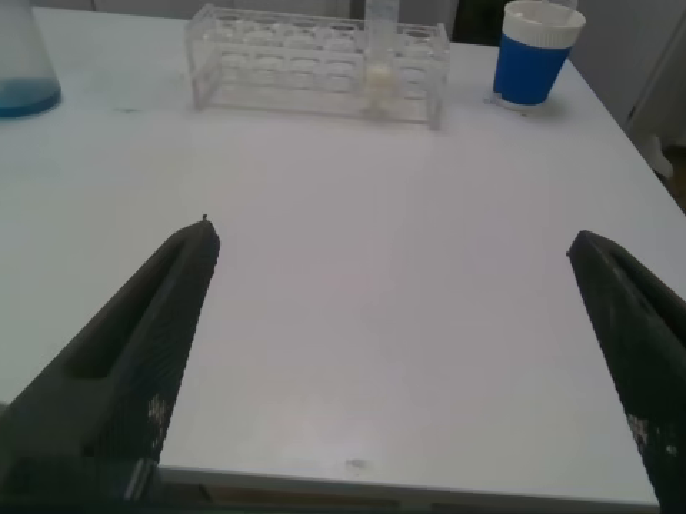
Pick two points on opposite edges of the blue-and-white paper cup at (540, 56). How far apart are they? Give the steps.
Actual span ≈ 6.4 cm
Opposite edges: (500, 51), (565, 60)
Apparent span = √((565 − 500)² + (60 − 51)²) = 66 px
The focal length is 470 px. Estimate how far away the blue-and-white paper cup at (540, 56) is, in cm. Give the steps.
Depth = focal length × actual span ÷ apparent span = 470 × 6.4 ÷ 66 = 45.6 cm
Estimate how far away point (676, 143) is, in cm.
177.5
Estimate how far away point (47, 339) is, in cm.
25.7
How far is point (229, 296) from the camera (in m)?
0.286
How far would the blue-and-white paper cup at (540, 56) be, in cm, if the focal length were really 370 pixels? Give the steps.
Depth = focal length × actual span ÷ apparent span = 370 × 6.4 ÷ 66 = 35.9 cm
